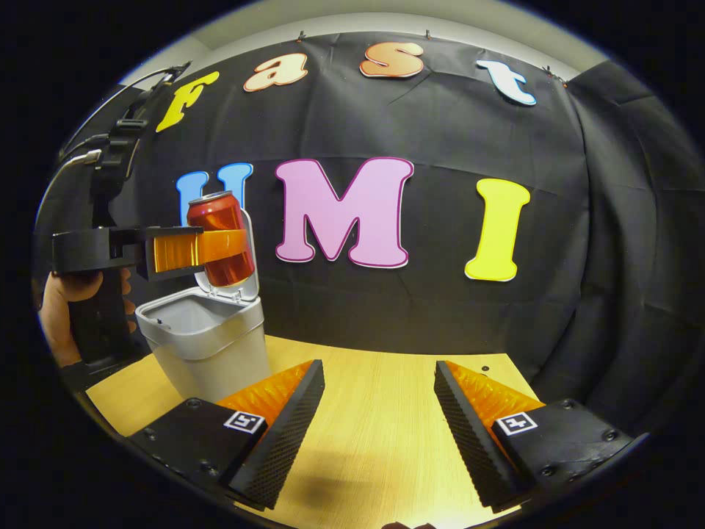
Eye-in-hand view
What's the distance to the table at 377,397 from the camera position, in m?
Around 0.460 m.

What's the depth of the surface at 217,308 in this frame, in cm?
Approximately 43.3 cm.

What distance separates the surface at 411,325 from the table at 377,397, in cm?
I get 23.8 cm.

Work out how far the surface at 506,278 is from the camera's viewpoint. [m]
It's about 0.510 m away.

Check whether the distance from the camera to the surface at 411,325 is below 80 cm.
yes

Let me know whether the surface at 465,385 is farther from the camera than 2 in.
yes

